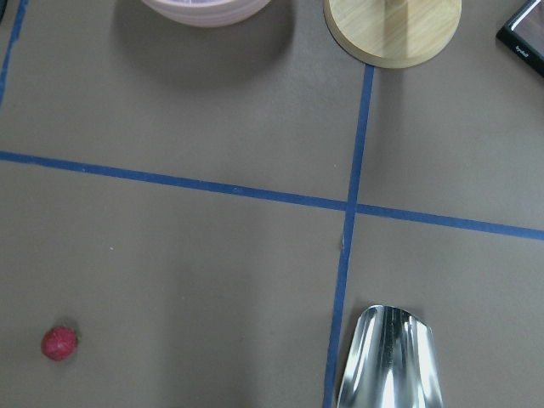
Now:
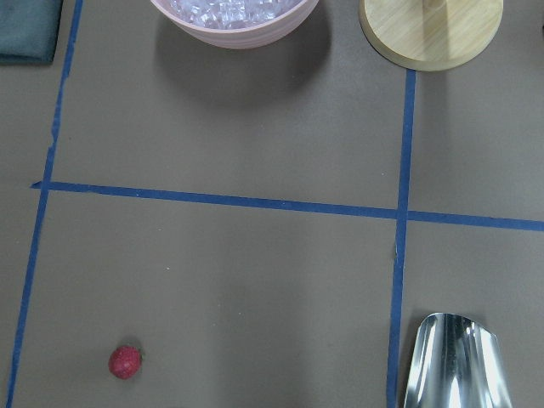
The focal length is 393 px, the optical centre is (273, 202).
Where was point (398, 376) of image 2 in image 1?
[336, 366]
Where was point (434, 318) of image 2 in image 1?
[374, 310]
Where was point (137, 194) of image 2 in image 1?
[83, 169]
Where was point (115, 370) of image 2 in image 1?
[47, 350]
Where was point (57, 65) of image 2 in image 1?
[6, 27]
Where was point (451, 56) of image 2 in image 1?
[409, 55]
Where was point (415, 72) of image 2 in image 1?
[373, 68]
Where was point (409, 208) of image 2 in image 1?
[358, 201]
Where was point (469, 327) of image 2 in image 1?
[407, 320]
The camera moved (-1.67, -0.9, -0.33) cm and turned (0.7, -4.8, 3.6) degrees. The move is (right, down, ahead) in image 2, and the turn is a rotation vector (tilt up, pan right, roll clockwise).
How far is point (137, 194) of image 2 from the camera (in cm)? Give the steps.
In image 1: (83, 169)
Lens distortion: small
Without the rotation = (83, 169) rotated by (-0.7, 4.8, -3.6) degrees = (121, 185)
Parallax in x = 121 - 137 = -16 px
Pixels from centre = 121 - 273 = -152 px
Depth = (focal length · move right - pixels from centre · move ahead) / parallax = (393 · (-1.67) - (-152) · (-0.33)) / (-16) = (-656.31 - 50.16) / (-16) = -706.47 / (-16) = 44.2 cm
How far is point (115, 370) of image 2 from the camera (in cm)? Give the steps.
In image 1: (47, 350)
Lens distortion: small
Without the rotation = (47, 350) rotated by (-0.7, 4.8, -3.6) degrees = (97, 362)
Parallax in x = 97 - 115 = -18 px
Pixels from centre = 97 - 273 = -176 px
Depth = (focal length · move right - pixels from centre · move ahead) / parallax = (393 · (-1.67) - (-176) · (-0.33)) / (-18) = (-656.31 - 58.08) / (-18) = -714.39 / (-18) = 39.7 cm
